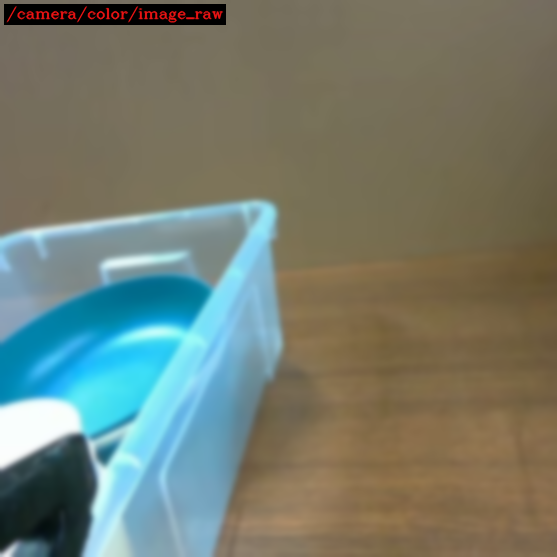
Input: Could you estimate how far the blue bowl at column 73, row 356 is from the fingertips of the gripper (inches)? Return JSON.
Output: {"value_in": 16.4}
